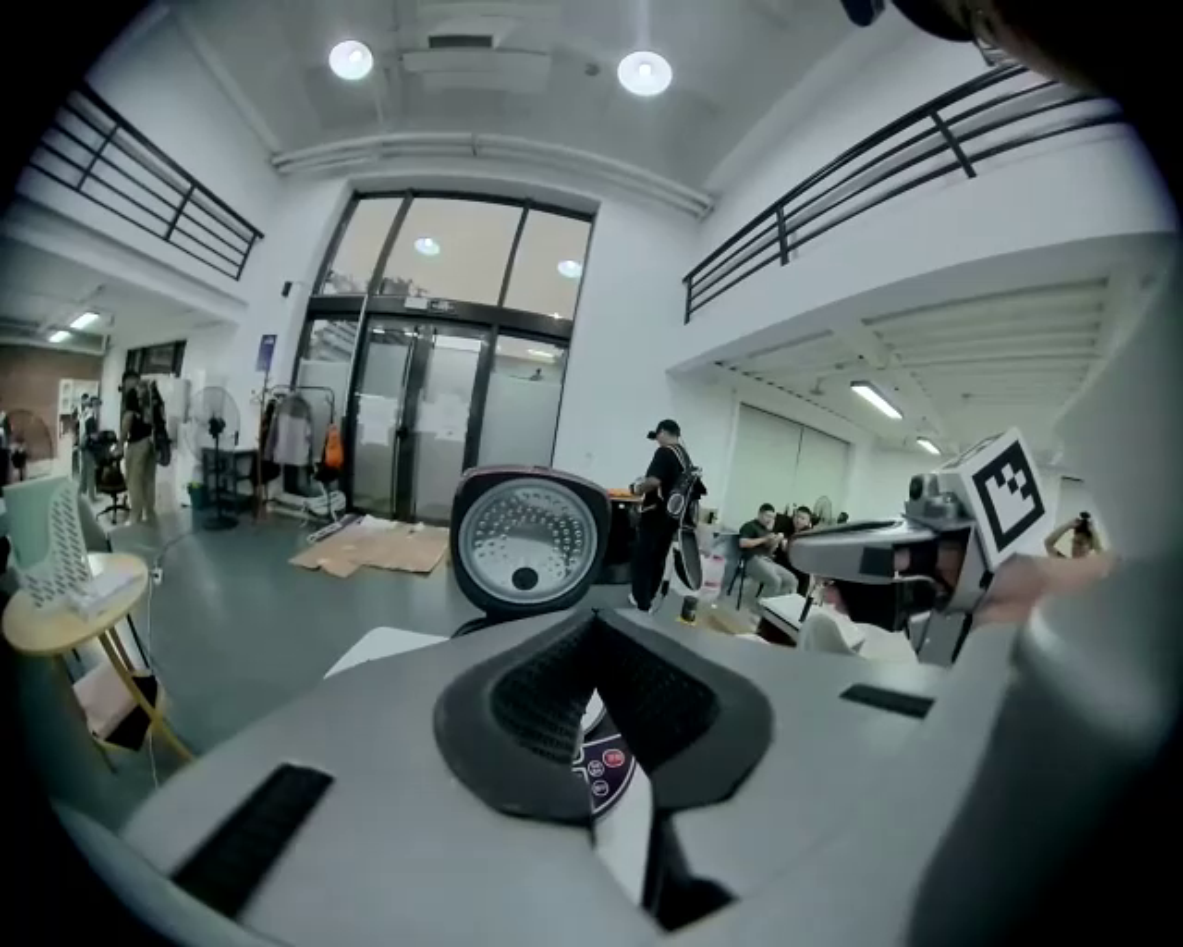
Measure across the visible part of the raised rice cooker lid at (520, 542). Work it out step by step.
Actual size ≈ 26.6 cm
Edge pixels: (450, 542), (609, 542)
Size in pixels = 609 − 450 = 159 px
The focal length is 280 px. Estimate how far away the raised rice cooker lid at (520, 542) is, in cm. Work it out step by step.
Distance = focal length × actual size / size in pixels = 280 × 26.6 / 159 = 46.8 cm
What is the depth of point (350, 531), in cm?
242.3
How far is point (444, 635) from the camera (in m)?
1.51
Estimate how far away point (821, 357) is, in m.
2.26
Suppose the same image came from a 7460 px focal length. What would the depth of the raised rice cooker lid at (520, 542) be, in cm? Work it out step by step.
Distance = focal length × actual size / size in pixels = 7460 × 26.6 / 159 = 1248.0 cm
